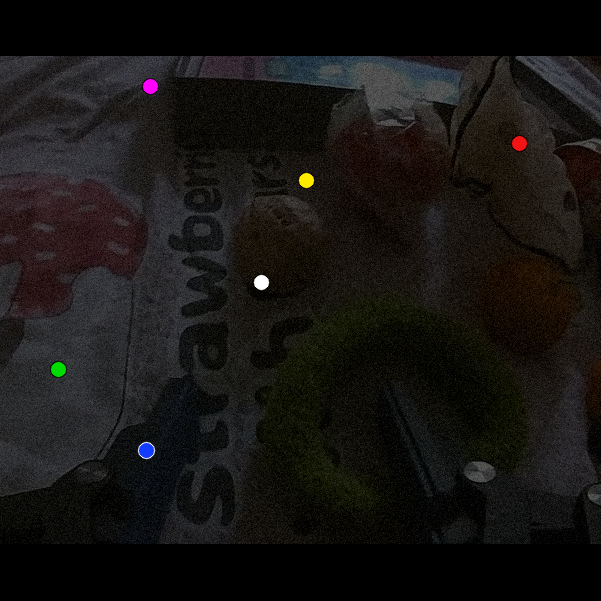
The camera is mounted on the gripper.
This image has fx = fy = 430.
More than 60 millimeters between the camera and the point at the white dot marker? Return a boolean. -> True
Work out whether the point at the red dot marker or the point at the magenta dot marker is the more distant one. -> The point at the magenta dot marker.
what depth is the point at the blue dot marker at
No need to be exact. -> 84 millimeters.
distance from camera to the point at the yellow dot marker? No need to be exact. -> 195 millimeters.
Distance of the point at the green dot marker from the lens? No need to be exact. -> 116 millimeters.
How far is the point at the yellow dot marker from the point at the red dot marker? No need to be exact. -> 99 millimeters.
